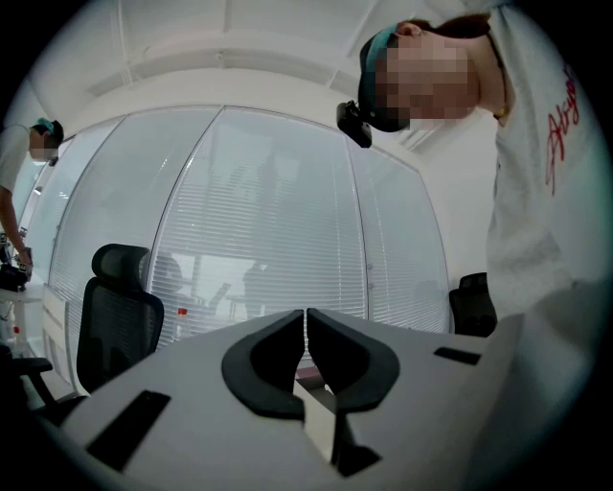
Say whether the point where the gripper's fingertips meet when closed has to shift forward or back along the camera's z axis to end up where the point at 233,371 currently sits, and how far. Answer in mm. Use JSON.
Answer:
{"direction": "back", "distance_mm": 64}

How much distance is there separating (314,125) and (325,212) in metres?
0.871

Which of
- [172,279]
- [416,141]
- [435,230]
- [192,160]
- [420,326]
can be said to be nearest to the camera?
[172,279]

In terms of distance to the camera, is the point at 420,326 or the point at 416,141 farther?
the point at 416,141

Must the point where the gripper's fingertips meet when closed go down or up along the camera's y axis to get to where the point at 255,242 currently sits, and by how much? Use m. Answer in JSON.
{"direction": "up", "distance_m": 0.060}

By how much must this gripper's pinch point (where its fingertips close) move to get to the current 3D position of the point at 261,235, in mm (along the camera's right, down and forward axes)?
(-213, -93, 565)

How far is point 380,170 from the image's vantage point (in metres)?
1.129

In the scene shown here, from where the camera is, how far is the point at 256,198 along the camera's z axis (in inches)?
28.15

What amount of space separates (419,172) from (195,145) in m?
2.252

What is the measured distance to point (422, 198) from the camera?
1266 millimetres

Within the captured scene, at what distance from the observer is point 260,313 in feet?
1.906

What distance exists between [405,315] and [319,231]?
0.819 m

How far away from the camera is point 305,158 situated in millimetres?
891

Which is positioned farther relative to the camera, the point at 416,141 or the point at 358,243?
the point at 416,141

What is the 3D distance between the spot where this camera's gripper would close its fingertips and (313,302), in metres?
0.599

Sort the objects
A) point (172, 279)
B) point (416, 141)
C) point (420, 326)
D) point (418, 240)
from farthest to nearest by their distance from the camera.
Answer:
point (416, 141) → point (418, 240) → point (420, 326) → point (172, 279)

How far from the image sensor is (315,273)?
705mm

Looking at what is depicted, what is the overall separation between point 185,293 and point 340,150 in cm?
137.1

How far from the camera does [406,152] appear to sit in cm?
146.3

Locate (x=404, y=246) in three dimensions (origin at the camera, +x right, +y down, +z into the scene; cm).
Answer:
(74.6, 2.5, 95.7)

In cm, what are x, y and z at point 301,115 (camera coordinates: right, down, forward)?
(-3.1, -111.7, 101.9)

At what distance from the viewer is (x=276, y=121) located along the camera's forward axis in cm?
92.8

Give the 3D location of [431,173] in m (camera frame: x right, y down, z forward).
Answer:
(1.637, -0.913, 1.406)

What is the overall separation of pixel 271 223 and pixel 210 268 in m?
0.351

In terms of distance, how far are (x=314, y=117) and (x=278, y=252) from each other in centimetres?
127.3

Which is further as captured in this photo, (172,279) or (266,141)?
(266,141)

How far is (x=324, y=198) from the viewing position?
33.20 inches
